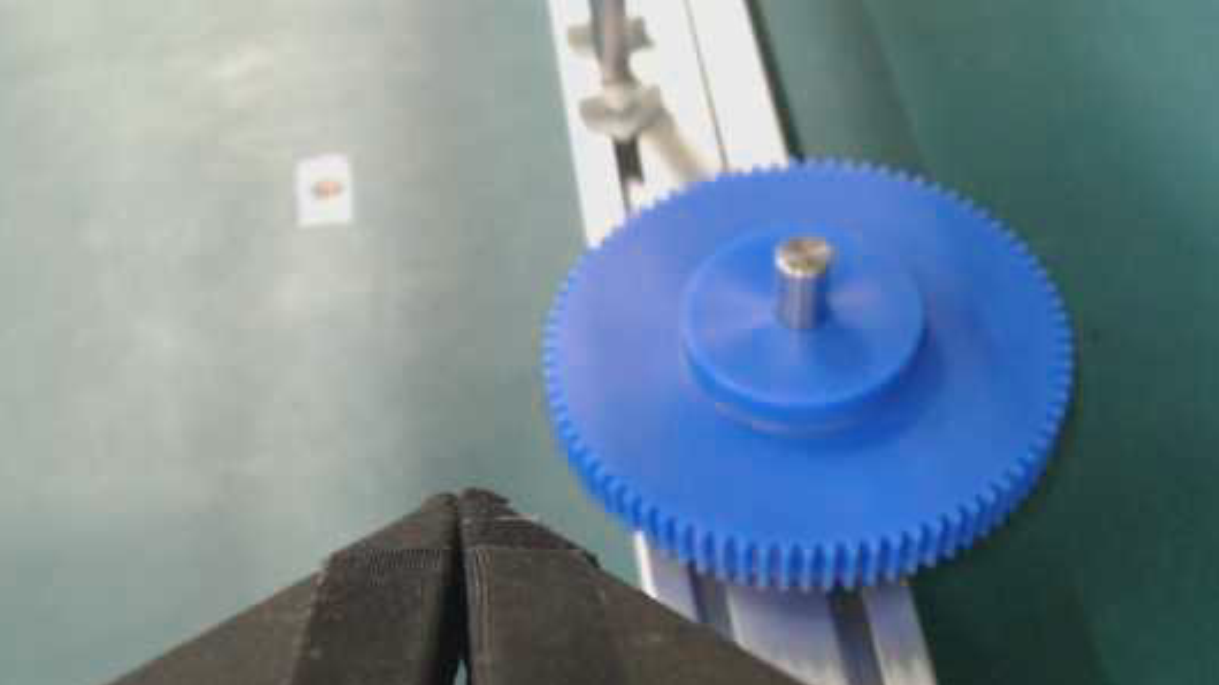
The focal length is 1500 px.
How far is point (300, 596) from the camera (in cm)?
12.1
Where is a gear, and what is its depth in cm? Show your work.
Location: (808, 362)
Opposite edges: (546, 375), (1070, 375)
Size in the image = 1070 - 546 = 524 px
True size ≈ 11.3 cm
Distance from the camera = focal length × true size / size in the image = 1500 × 11.3 / 524 = 32.3 cm
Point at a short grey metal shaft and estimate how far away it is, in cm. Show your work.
Location: (803, 258)
Opposite edges: (805, 237), (805, 327)
Size in the image = 327 - 237 = 90 px
True size ≈ 1.9 cm
Distance from the camera = focal length × true size / size in the image = 1500 × 1.9 / 90 = 31.7 cm
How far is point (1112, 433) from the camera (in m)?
0.374
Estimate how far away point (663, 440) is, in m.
0.326
